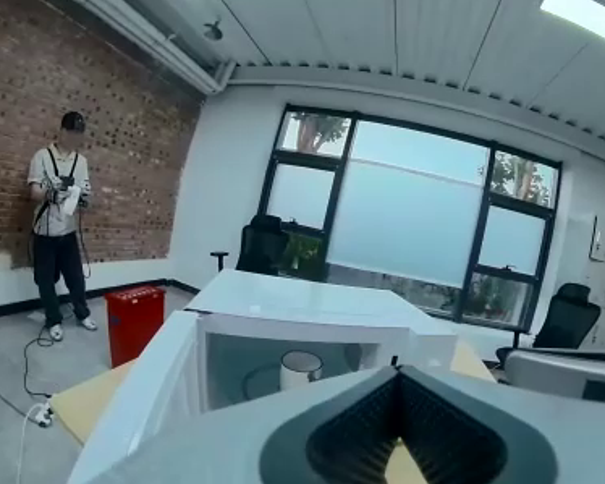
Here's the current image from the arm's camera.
The picture puts the white cup @ (298, 369) at a depth of 0.4 meters.
Measured in 3D, the distance from the white cup @ (298, 369) to the surface at (346, 159) is 2.6 meters.
The depth of the surface at (165, 248) is 3.2 meters.
The camera is separated from the surface at (452, 224) by 2.3 meters.
